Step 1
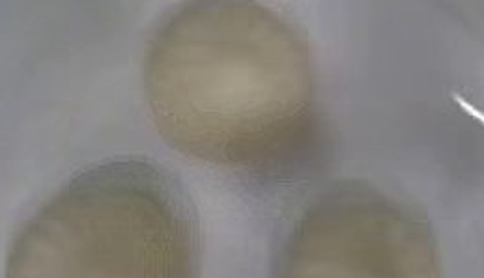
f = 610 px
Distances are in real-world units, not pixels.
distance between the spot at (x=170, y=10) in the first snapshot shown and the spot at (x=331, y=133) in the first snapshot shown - 0.100 metres
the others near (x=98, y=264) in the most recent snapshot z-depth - 0.294 metres
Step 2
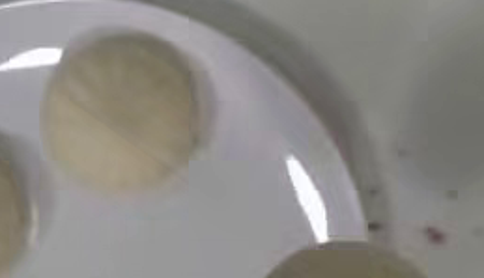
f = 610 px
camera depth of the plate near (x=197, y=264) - 0.393 metres
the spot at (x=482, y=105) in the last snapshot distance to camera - 0.404 metres
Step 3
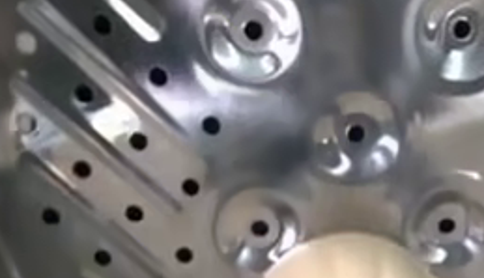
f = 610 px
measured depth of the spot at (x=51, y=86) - 0.233 metres
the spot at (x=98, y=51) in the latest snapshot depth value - 0.229 metres
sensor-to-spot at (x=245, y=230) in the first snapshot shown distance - 0.302 metres
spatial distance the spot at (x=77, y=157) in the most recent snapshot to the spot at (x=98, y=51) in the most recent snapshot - 0.041 metres
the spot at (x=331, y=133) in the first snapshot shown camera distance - 0.315 metres
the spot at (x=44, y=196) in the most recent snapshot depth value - 0.240 metres
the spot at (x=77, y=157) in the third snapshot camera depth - 0.238 metres
